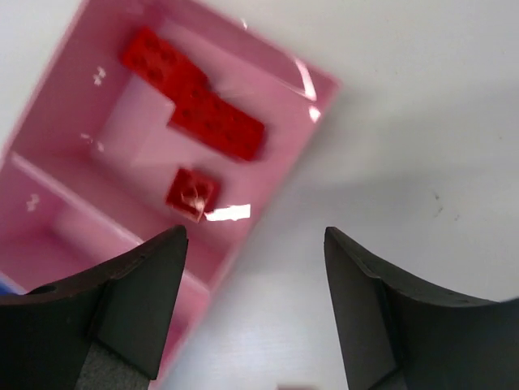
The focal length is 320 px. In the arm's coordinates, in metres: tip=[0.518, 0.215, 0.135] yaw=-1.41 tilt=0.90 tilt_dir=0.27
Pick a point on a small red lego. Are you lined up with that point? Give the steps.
Small red lego: pixel (203, 115)
Going straight down, the gripper lands at: (279, 219)
Error right in the picture ~ -0.050 m
Error up in the picture ~ 0.076 m
Picture right, in the arm's axes = (cos(yaw), sin(yaw)) = (cos(-1.41), sin(-1.41)) = (0.160, -0.987)
Picture up, in the arm's axes = (-sin(yaw), cos(yaw)) = (0.987, 0.160)
Move = error right * picture right + error up * picture up = -0.050 * (0.160, -0.987) + 0.076 * (0.987, 0.160) = (0.067, 0.062) m
Goal = tip + move = (0.518, 0.215) + (0.067, 0.062) = (0.585, 0.277) m
Distance to move = sqrt(0.067**2 + 0.062**2) = 0.091 m
Lined up (within 0.02 m)? 0.091 >= 0.02, so no
